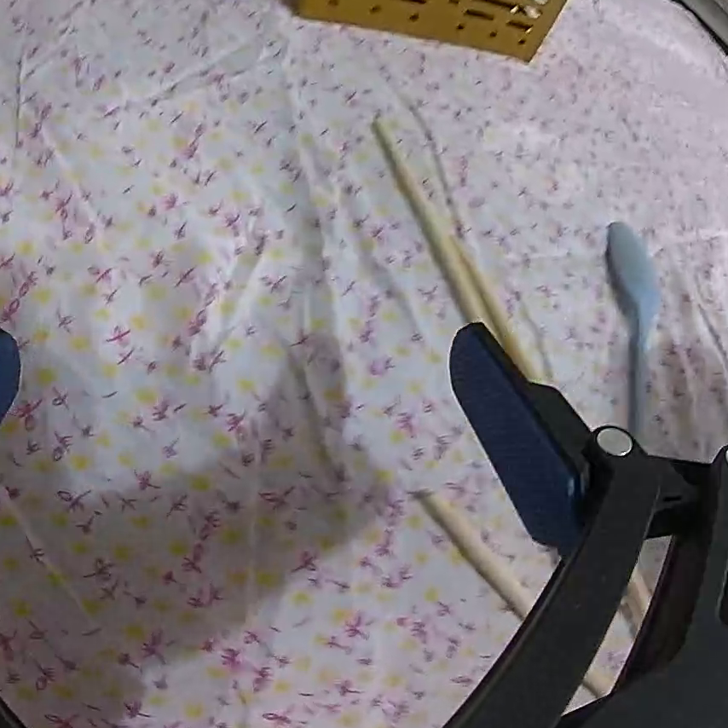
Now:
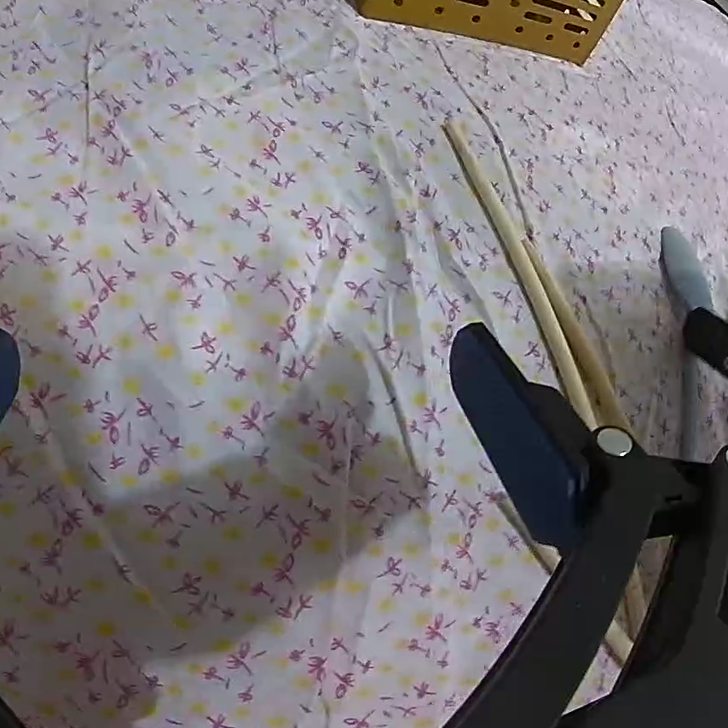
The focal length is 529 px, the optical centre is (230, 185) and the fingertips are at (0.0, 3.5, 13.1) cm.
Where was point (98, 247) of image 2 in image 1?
[20, 244]
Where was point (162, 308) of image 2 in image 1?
[78, 302]
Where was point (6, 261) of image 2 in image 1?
out of view
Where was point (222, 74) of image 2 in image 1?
[148, 77]
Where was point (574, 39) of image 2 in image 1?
[520, 36]
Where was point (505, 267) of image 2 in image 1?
[431, 263]
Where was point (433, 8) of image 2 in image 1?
[369, 8]
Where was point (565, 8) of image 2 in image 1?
[509, 6]
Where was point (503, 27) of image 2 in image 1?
[443, 25]
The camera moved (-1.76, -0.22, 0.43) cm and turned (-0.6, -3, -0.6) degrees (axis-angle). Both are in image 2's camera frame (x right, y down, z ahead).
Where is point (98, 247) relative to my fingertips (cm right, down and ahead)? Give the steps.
Same point in image 1: (20, 244)
Lens distortion: too large to triangulate
Depth ~ 14.9 cm
Right of the camera = (x - centre x) * depth / focal length = (98 - 230) * 14.9 / 529 = -3.7 cm
Down from the camera = (y - centre y) * depth / focal length = (247 - 185) * 14.9 / 529 = 1.7 cm
Offset = (right, down, depth) - fingertips = (-3.7, 1.7, 14.9) - (0.0, 3.5, 13.1) = (-3.7, -1.8, 1.8) cm
Would closing now pinch that exact spot? no
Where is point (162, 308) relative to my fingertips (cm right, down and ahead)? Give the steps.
Same point in image 1: (78, 302)
Lens distortion: too large to triangulate
Depth ~ 14.1 cm
Right of the camera = (x - centre x) * depth / focal length = (162 - 230) * 14.1 / 529 = -1.8 cm
Down from the camera = (y - centre y) * depth / focal length = (308 - 185) * 14.1 / 529 = 3.3 cm
Offset = (right, down, depth) - fingertips = (-1.8, 3.3, 14.1) - (0.0, 3.5, 13.1) = (-1.8, -0.2, 1.0) cm
Would closing now pinch that exact spot? maybe
